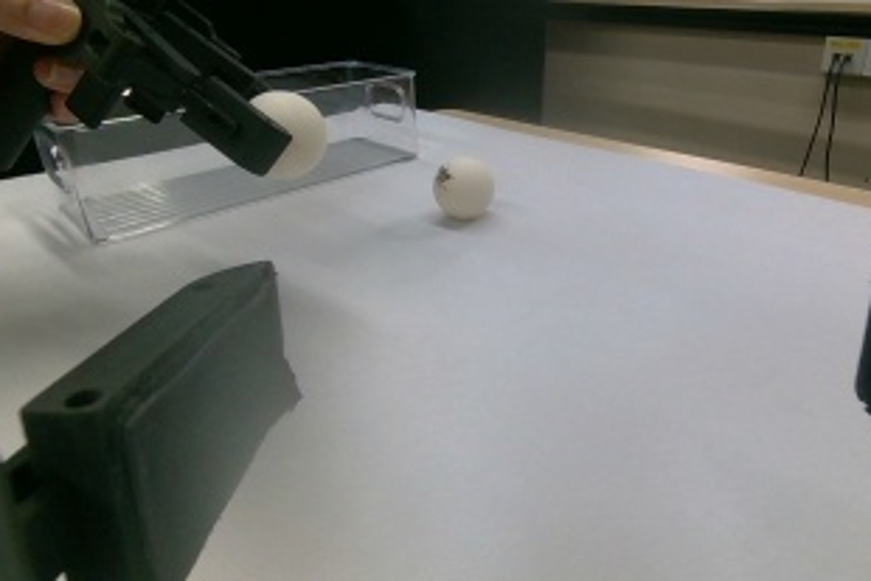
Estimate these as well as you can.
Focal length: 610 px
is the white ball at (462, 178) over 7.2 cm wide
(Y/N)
N
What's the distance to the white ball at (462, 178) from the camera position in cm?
approximately 37.8 cm
